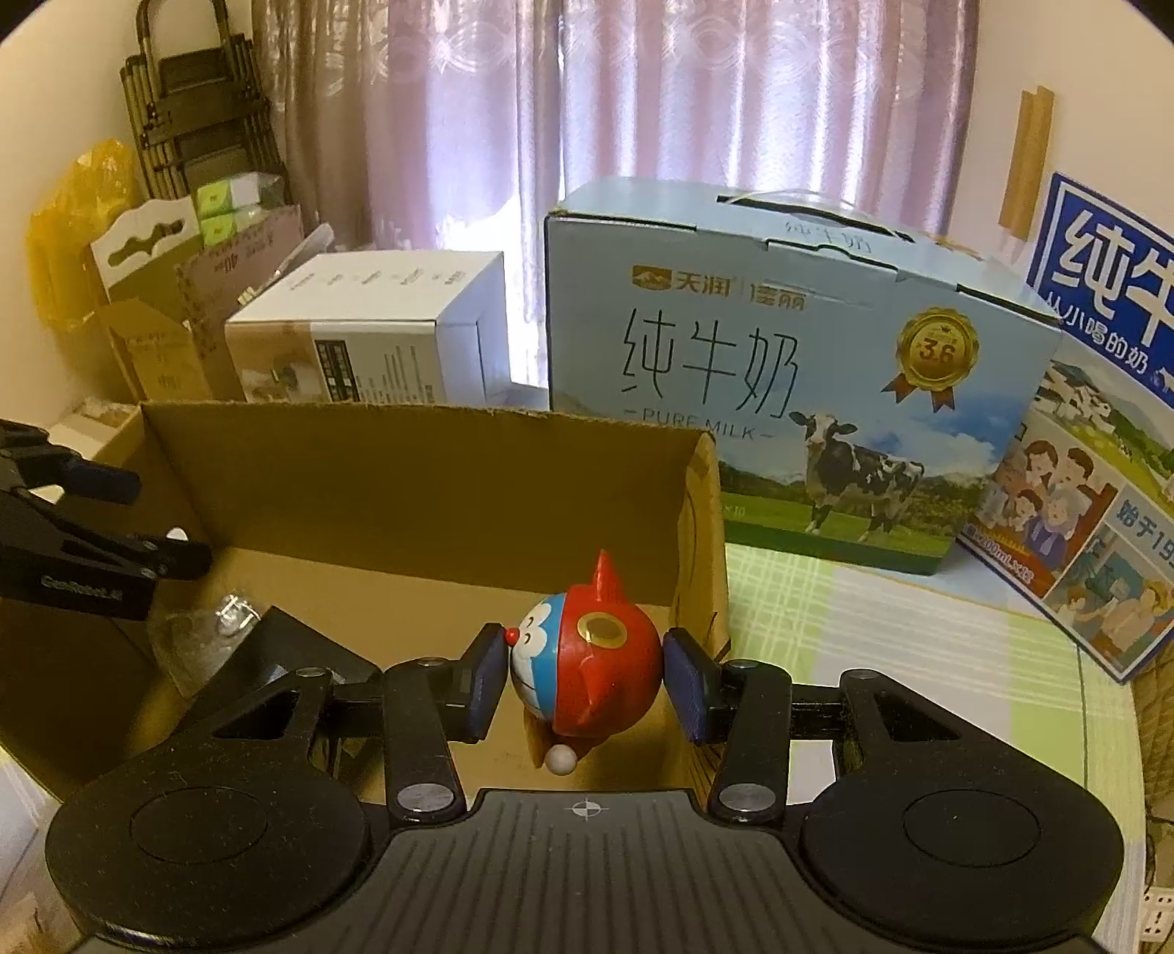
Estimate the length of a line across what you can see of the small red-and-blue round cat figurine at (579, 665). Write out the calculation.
Physical size ≈ 3.7 cm
Edge pixels: (526, 707), (646, 615)
Apparent size = √((646 - 526)² + (707 - 615)²) = 151 px
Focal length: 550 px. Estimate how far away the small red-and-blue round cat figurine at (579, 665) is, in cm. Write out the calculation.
Depth = focal length × physical size / apparent size = 550 × 3.7 / 151 = 13.5 cm
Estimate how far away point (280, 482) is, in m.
0.28
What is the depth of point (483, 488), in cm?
26.3
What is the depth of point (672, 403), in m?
0.29
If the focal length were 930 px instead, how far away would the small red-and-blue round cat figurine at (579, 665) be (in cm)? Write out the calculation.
Depth = focal length × physical size / apparent size = 930 × 3.7 / 151 = 22.8 cm
